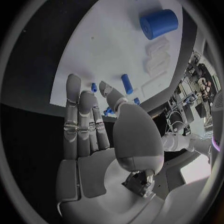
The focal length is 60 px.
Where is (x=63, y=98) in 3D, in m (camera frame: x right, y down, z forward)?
(-0.134, -0.031, 0.142)

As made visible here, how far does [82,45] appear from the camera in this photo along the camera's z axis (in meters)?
0.069

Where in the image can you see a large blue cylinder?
(158, 23)

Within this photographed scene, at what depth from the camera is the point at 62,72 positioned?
88 millimetres

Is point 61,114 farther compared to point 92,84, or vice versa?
point 61,114

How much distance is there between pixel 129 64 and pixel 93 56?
80 millimetres

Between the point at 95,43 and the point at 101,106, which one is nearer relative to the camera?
the point at 95,43

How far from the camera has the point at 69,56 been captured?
0.074m

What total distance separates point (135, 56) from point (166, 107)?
64.52 inches

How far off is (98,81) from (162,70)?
0.693ft

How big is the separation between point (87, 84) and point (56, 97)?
0.305ft

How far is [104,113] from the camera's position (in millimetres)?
304

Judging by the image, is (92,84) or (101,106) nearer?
(92,84)

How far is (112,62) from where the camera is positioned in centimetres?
11.1

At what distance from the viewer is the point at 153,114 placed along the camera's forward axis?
1341mm

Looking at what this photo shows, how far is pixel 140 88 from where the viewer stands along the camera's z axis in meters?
0.223

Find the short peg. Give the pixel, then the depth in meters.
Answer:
[126, 84], 0.131 meters

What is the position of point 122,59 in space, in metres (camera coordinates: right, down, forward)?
(0.021, -0.084, 0.112)

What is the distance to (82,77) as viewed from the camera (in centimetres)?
11.7
